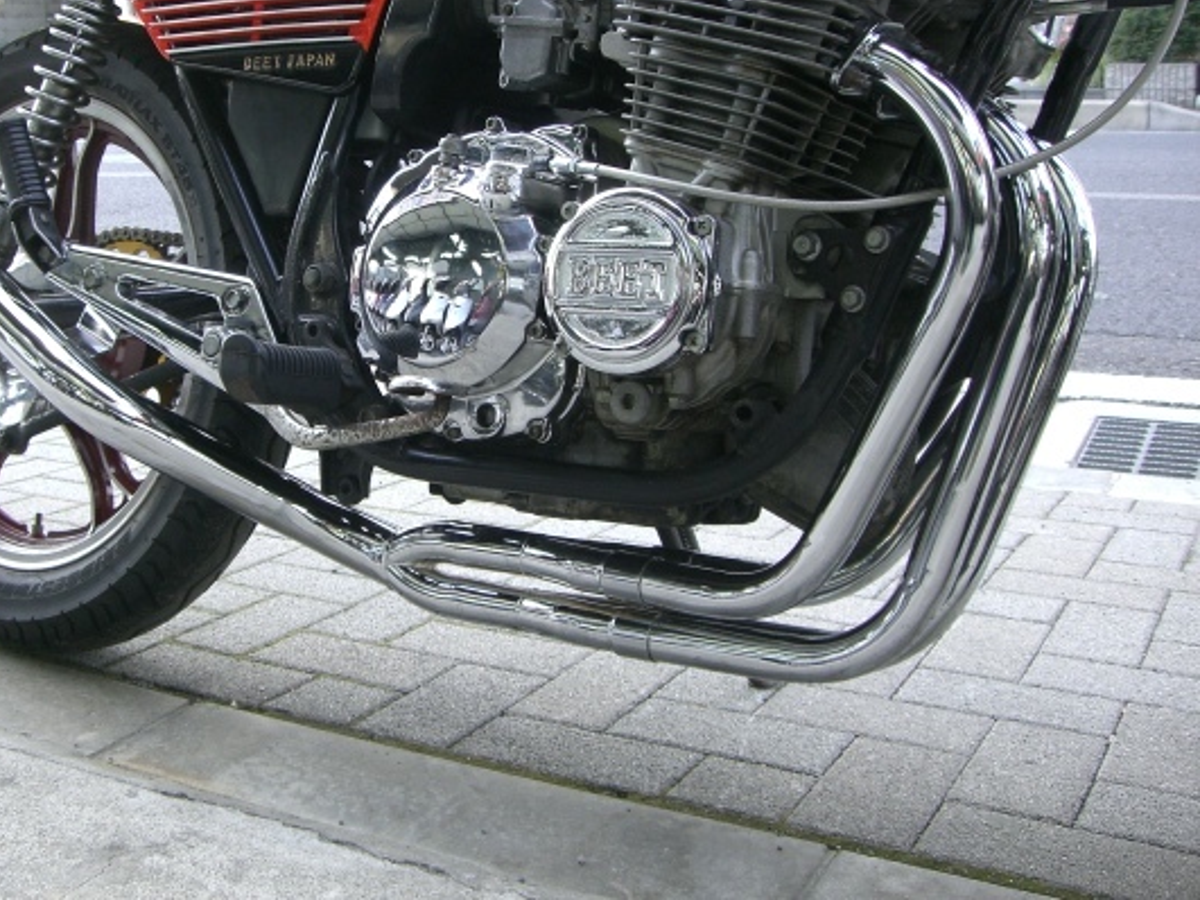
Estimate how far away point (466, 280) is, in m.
1.126
